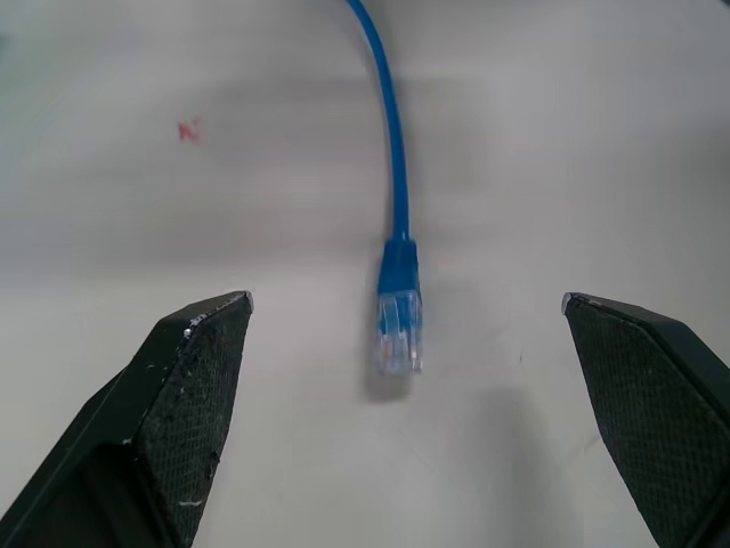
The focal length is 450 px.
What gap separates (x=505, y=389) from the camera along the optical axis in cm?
11.8

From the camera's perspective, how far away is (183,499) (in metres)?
0.067

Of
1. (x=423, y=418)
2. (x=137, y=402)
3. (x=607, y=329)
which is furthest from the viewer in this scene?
(x=423, y=418)

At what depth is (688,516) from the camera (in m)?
0.063

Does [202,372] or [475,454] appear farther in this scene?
[475,454]

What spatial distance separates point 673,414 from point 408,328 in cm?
6.4

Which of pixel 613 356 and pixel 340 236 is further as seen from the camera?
pixel 340 236

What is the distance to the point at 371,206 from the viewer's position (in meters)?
0.142

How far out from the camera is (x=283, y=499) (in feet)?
0.330

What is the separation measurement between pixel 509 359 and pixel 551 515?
0.125 ft

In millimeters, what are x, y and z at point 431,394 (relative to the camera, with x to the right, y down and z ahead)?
(17, 31, 118)

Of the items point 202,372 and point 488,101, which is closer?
point 202,372

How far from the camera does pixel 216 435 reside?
7.9 centimetres

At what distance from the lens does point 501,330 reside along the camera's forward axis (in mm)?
124

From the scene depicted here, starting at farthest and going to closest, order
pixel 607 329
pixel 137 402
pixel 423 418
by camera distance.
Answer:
1. pixel 423 418
2. pixel 607 329
3. pixel 137 402

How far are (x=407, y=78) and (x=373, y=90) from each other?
0.043 feet

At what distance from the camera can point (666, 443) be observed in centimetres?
6.8

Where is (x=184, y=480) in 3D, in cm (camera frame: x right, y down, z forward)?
(-2.7, 3.1, 6.7)

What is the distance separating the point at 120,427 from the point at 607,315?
0.268 ft

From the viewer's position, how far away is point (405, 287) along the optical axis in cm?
12.3

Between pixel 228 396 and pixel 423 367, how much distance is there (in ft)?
0.177

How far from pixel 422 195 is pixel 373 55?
0.064m

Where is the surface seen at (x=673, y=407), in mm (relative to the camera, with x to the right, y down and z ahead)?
(45, 19, 66)
